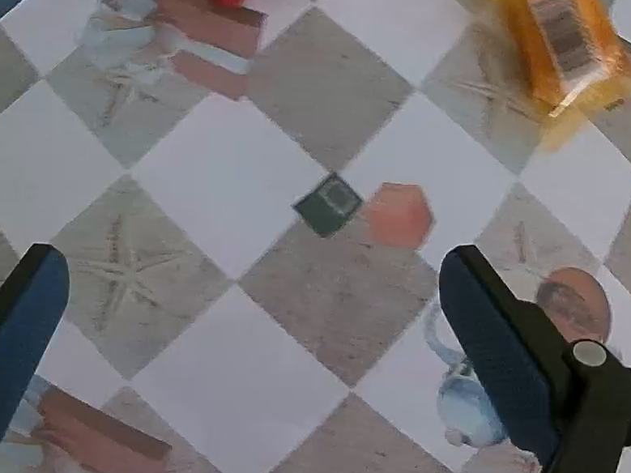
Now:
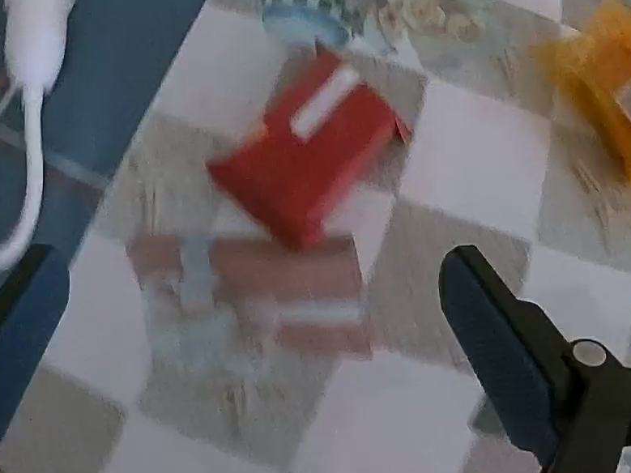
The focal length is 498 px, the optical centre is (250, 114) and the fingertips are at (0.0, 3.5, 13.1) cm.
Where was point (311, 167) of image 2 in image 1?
out of view
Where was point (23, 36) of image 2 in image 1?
out of view
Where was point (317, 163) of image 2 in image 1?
out of view
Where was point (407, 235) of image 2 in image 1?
[308, 32]
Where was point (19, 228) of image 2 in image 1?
out of view
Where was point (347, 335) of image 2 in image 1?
[227, 79]
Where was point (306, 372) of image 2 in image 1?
[183, 93]
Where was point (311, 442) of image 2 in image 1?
[159, 151]
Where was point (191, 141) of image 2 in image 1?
out of view
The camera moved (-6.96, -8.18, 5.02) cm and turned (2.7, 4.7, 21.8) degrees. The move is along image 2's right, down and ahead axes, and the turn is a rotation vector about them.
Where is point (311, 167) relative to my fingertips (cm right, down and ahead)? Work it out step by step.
In image 1: out of view, so can't triangulate
Depth by eye ≈ 18.0 cm
Right of the camera = (x - centre x) × depth / focal length = (311 - 250) × 18.0 / 498 = 2.2 cm
Down from the camera = (y - centre y) × depth / focal length = (167 - 114) × 18.0 / 498 = 1.9 cm
Offset = (right, down, depth) - fingertips = (2.2, 1.9, 18.0) - (0.0, 3.5, 13.1) = (2.2, -1.6, 4.9) cm
Between the fingers? no
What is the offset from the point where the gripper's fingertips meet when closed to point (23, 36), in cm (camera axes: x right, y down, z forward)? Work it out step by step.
In image 1: out of view, so can't triangulate
Depth by eye ≈ 21.8 cm
Right of the camera ≈ -10.8 cm
Down from the camera ≈ -3.7 cm
Offset = (right, down, depth) - fingertips = (-10.8, -3.7, 21.8) - (0.0, 3.5, 13.1) = (-10.8, -7.2, 8.7) cm
Between the fingers? no
